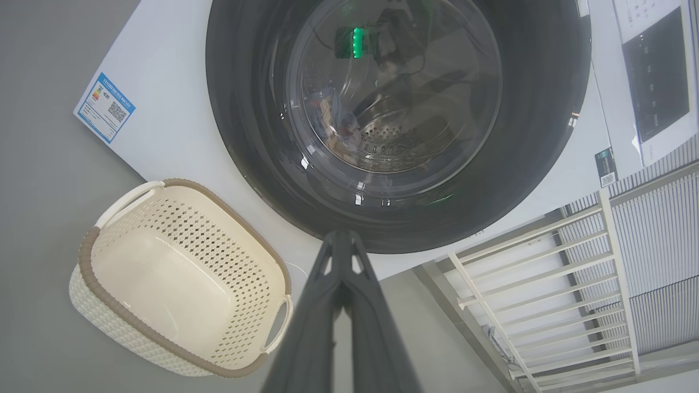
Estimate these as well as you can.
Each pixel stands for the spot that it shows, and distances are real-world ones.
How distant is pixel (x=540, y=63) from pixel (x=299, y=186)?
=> 34.8 centimeters
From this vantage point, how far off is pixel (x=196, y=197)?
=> 43.5 centimeters
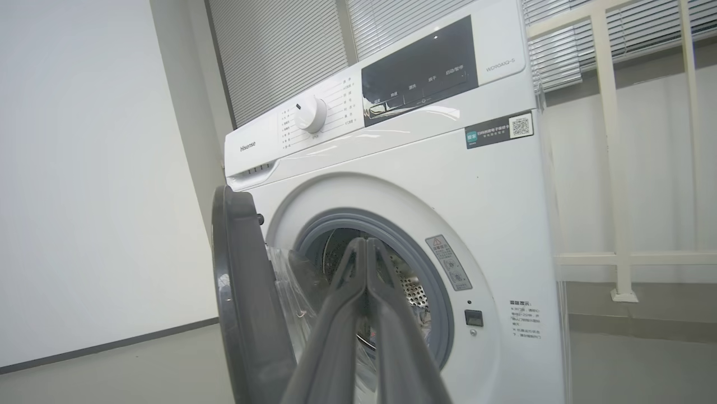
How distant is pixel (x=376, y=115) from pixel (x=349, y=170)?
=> 8.8 centimeters
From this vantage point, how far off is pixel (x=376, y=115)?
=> 37.7 centimeters
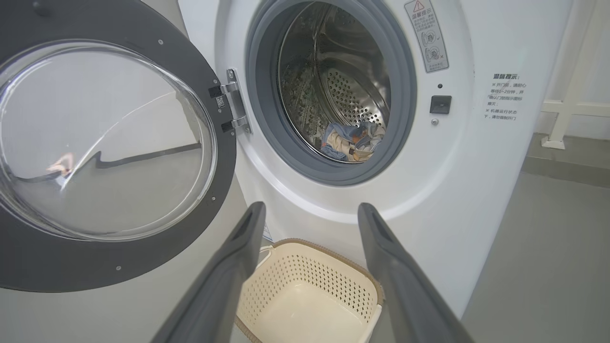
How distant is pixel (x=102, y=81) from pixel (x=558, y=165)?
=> 121.8 centimeters
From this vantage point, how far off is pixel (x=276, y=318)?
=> 51.6 centimeters
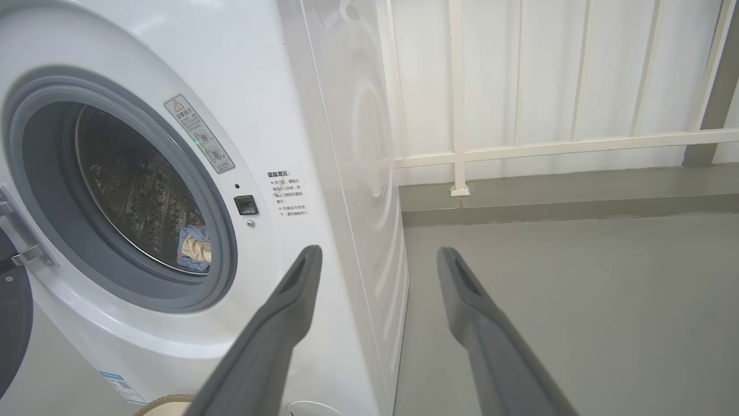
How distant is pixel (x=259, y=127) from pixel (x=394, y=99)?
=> 81.1 centimeters
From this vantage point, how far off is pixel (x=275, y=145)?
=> 24.7 centimeters
